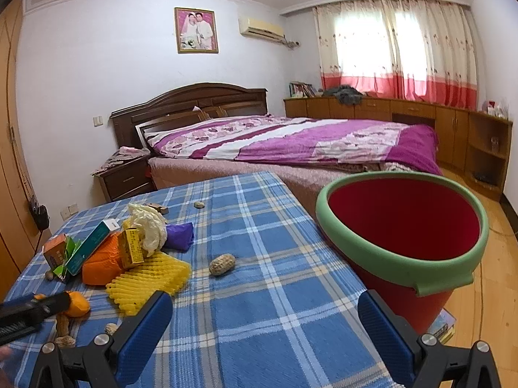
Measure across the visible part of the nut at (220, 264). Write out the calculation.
Physical size ≈ 2.9 cm
Edge pixels: (209, 271), (234, 257)
Size in pixels = √((234 - 209)² + (271 - 257)²) = 29 px
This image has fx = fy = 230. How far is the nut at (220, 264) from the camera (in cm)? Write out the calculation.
Distance from the camera = focal length · physical size / size in pixels = 230 · 2.9 / 29 = 23.0 cm
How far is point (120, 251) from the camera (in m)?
0.223
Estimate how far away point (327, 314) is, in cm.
16.6
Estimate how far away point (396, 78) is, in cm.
215.2
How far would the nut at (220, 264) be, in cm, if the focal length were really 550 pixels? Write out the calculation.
Distance from the camera = focal length · physical size / size in pixels = 550 · 2.9 / 29 = 55.0 cm
